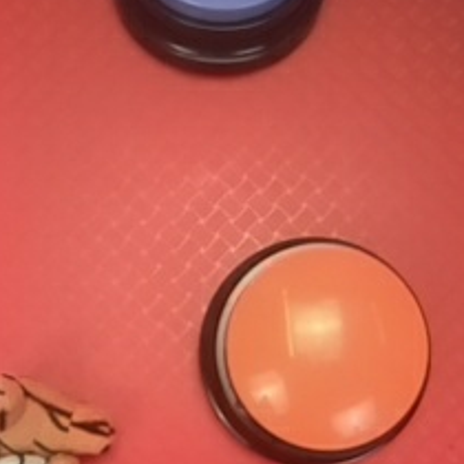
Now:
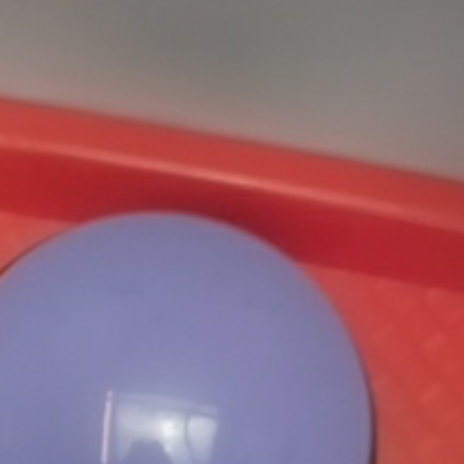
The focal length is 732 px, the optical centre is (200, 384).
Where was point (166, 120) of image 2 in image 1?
out of view
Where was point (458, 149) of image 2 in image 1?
out of view
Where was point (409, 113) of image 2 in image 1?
out of view
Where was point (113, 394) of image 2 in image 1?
out of view
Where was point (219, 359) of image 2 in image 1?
out of view
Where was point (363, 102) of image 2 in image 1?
out of view
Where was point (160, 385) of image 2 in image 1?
out of view
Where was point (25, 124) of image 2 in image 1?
out of view
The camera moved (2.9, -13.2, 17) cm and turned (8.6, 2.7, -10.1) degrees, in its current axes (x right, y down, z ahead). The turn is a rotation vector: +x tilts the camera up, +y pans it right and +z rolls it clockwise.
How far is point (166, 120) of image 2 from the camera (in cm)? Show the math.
Match in image 1: out of view, so can't triangulate
Estimated depth ≈ 15.3 cm
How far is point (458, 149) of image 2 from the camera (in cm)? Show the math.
Match in image 1: out of view, so can't triangulate
Estimated depth ≈ 14.8 cm
